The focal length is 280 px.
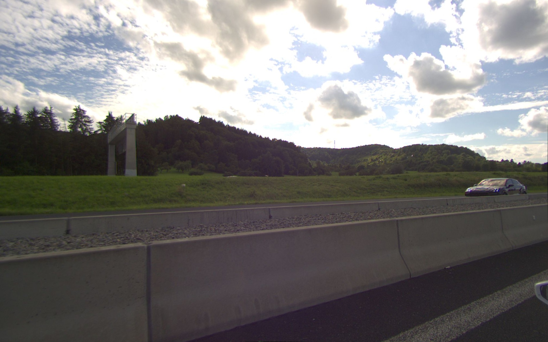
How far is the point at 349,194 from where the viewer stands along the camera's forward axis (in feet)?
93.9

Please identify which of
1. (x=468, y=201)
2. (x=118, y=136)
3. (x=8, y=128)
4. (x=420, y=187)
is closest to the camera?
(x=468, y=201)

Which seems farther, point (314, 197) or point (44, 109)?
point (44, 109)

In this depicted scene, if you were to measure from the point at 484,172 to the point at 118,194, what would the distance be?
216 ft

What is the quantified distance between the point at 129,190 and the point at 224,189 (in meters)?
7.34

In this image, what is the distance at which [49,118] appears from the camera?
66914 mm

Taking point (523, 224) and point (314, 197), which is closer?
point (523, 224)

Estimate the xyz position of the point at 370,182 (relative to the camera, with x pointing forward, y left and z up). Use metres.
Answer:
(35.02, -11.79, -1.13)

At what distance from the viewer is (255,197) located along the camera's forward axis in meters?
23.3

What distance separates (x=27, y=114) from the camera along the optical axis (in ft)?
253

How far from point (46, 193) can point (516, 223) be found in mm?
23019

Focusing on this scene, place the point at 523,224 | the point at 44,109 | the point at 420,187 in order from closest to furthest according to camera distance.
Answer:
the point at 523,224, the point at 420,187, the point at 44,109

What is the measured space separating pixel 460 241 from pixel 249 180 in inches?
980

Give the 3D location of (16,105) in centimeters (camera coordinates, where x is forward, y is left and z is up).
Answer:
(6167, 5708, 1436)

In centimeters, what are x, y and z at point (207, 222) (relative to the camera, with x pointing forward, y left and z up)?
(501, 122, -85)

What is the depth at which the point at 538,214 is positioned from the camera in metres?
7.35

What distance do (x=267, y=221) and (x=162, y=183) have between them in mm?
20581

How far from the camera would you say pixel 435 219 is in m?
4.86

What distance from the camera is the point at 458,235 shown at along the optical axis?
17.2 ft

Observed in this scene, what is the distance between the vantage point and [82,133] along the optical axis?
74.8 metres

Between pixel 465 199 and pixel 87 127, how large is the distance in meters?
88.2

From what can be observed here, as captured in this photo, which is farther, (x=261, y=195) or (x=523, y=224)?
(x=261, y=195)

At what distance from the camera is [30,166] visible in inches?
2429
